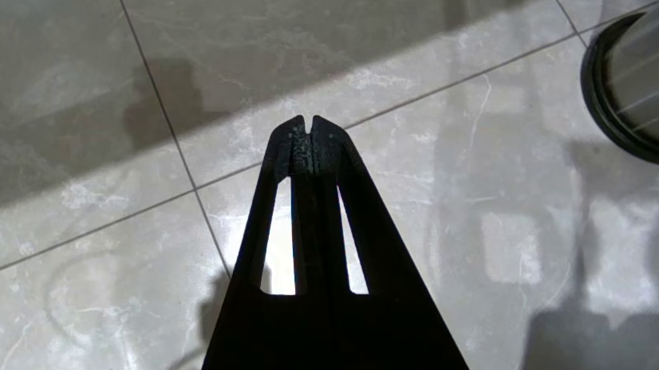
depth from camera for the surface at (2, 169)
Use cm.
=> 65.4 centimetres.
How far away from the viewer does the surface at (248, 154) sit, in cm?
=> 70.5 centimetres.
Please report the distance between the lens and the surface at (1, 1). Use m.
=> 0.707 metres.
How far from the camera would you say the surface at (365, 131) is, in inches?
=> 28.5 inches.
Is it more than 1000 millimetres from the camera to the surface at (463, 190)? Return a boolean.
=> False
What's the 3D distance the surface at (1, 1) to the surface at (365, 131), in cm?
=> 56.9 centimetres.
